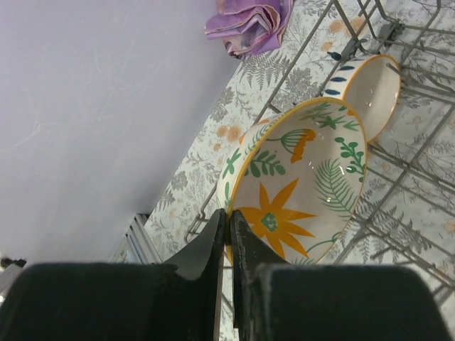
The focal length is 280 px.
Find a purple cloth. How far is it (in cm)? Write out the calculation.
Position in the image: (250, 26)
Endpoints: (205, 29), (285, 29)
Size in the image = 285 - 205 = 80 px
Physical size ≈ 17.1 cm
Depth = focal length * physical size / size in the image = 280 * 17.1 / 80 = 59.9 cm
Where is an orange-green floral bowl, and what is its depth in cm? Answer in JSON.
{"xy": [293, 174], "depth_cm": 20.1}
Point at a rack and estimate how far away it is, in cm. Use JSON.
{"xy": [375, 222], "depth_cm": 39.2}
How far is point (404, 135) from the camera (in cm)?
39.2
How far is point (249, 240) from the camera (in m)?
0.093
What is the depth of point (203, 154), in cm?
67.9
